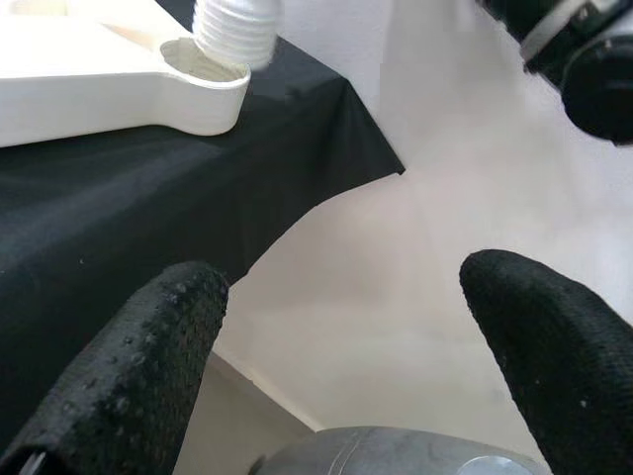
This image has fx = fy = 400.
The camera's distance to point column 172, row 447 comes out to 2.7 in.
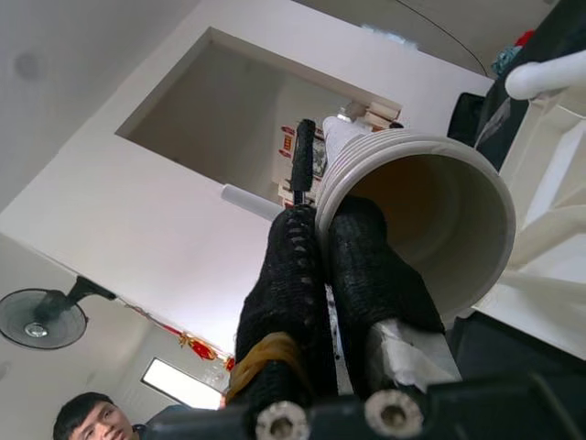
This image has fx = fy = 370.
The camera's distance to point column 548, row 159 comes out to 17.9 in.
